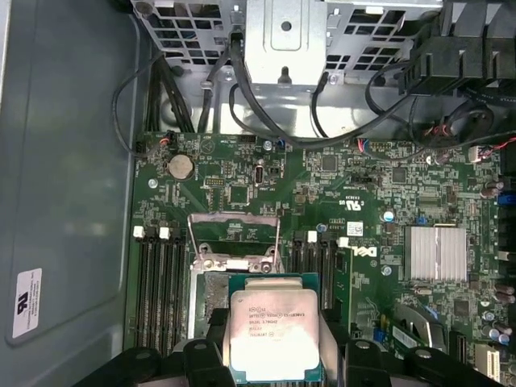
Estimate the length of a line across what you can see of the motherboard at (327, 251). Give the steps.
Actual size ~ 29.3 cm
Endpoints: (132, 235), (498, 266)
Size in pixels = sqrt((498 - 132)**2 + (266 - 235)**2) = 367 px
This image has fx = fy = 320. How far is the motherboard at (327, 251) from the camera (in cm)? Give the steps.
Depth = focal length * actual size / size in pixels = 320 * 29.3 / 367 = 25.5 cm
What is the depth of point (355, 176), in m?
0.26
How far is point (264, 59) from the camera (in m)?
0.19
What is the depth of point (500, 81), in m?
0.20
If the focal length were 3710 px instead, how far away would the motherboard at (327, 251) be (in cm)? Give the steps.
Depth = focal length * actual size / size in pixels = 3710 * 29.3 / 367 = 296.2 cm
